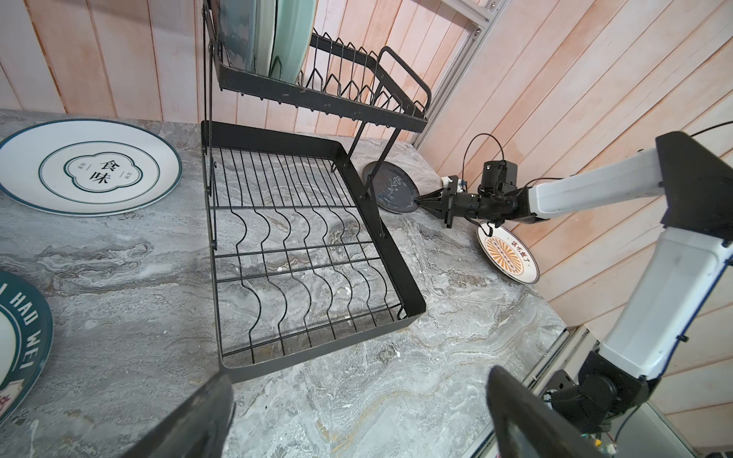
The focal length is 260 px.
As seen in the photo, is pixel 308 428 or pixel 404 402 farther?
pixel 404 402

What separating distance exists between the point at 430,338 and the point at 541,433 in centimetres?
40.8

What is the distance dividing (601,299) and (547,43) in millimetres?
613

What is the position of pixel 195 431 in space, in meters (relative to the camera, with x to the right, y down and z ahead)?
(-0.046, 0.052, 0.073)

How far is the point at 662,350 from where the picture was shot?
1.118ft

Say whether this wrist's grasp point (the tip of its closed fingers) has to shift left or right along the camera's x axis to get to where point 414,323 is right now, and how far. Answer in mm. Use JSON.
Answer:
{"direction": "right", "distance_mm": 98}

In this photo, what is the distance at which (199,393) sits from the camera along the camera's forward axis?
0.08m

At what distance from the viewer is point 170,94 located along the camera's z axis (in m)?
0.51

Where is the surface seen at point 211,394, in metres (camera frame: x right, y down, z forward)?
(-0.047, 0.047, 0.081)

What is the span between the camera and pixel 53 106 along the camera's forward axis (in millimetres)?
439

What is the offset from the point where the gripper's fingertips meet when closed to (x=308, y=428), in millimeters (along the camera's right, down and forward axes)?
(-59, 160, 209)

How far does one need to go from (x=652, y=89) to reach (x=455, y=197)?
1.422 feet

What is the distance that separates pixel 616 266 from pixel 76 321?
38.45 inches

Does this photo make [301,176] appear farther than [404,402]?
Yes

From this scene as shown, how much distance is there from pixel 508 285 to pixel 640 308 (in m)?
0.28

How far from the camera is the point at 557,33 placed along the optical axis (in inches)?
24.78

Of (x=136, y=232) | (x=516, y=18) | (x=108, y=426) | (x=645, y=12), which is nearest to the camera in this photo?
(x=108, y=426)

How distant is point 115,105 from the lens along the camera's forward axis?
1.572 ft

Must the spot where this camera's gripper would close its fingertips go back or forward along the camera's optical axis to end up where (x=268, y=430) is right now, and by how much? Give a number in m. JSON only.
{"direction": "forward", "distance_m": 0.193}

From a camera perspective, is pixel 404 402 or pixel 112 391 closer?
pixel 112 391

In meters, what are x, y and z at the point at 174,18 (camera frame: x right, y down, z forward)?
(-0.315, -0.349, 0.440)

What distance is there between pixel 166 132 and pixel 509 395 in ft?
2.08

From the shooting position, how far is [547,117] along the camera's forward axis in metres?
0.67

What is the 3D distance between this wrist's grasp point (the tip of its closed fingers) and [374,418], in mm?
299

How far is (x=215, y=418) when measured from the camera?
82mm

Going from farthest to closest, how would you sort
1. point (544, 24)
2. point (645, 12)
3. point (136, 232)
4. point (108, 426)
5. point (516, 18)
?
point (516, 18) > point (544, 24) > point (645, 12) > point (136, 232) > point (108, 426)

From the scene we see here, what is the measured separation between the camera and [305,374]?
33.6 cm
